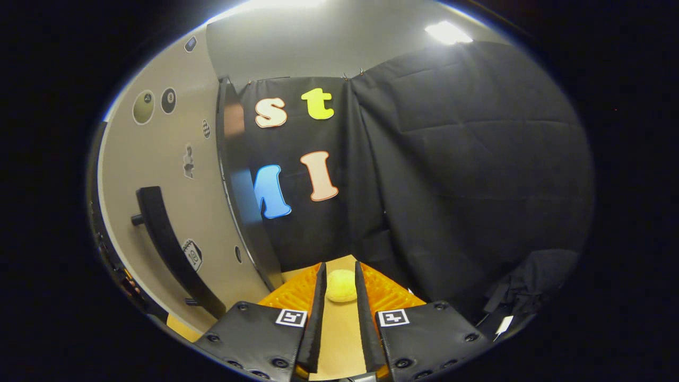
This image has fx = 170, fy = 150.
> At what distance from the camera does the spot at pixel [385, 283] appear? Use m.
Estimated at 0.098 m.
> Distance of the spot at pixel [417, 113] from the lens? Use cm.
70.7 cm or so.
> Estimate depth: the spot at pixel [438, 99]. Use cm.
59.7 cm.
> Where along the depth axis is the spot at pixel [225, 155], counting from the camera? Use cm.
Around 32.7 cm.
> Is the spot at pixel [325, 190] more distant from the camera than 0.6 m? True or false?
true
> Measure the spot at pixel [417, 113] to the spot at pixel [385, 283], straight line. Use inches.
35.2 in or so.
